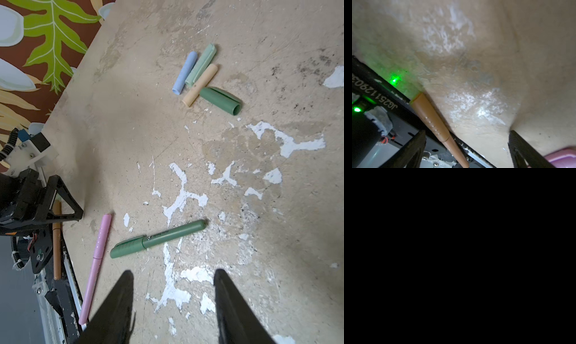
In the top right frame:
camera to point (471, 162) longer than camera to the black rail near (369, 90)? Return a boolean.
True
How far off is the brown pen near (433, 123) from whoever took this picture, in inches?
3.5 in
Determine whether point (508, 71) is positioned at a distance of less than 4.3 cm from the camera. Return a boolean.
False
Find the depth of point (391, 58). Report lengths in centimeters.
7.0 cm
